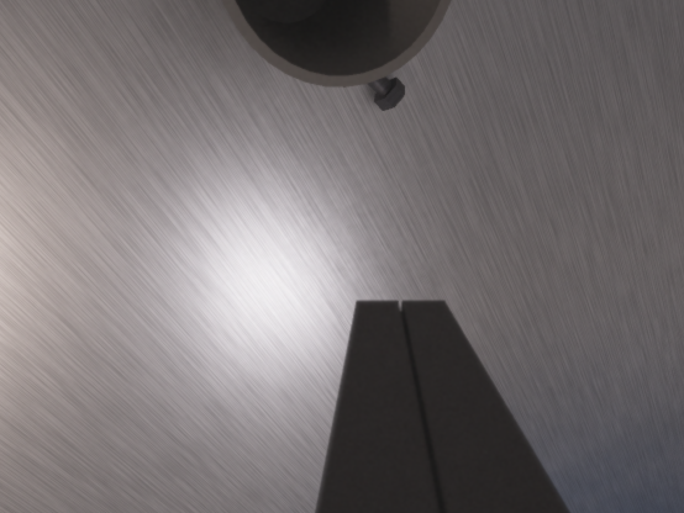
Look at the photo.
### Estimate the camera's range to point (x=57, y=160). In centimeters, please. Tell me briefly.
Around 21.6 cm.

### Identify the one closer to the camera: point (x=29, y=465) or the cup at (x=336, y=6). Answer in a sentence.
That would be the cup at (x=336, y=6).

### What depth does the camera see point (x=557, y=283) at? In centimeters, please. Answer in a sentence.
I'd estimate 31.8 cm.

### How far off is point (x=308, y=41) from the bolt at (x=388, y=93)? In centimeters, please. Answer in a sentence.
The distance is about 5.5 cm.

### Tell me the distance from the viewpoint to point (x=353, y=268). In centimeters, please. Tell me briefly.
27.6 cm from the camera.

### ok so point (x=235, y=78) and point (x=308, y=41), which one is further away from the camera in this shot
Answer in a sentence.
Point (x=235, y=78) is farther.

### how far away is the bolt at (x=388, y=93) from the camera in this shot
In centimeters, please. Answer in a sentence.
I'd say 22.9 cm.

